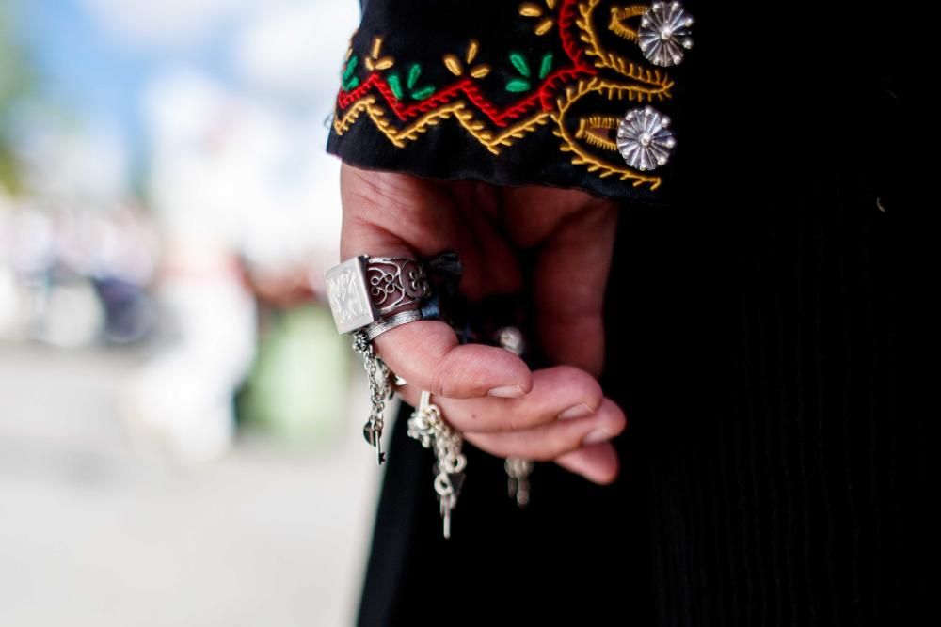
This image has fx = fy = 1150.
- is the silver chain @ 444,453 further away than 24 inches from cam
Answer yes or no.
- No
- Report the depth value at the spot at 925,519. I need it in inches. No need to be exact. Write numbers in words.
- Eleven inches
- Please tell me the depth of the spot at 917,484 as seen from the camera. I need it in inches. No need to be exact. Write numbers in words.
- Eleven inches
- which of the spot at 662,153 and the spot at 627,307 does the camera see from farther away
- The spot at 627,307
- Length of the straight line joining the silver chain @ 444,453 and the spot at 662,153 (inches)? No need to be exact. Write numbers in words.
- Four inches
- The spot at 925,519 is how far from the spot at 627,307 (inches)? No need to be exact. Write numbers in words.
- Four inches
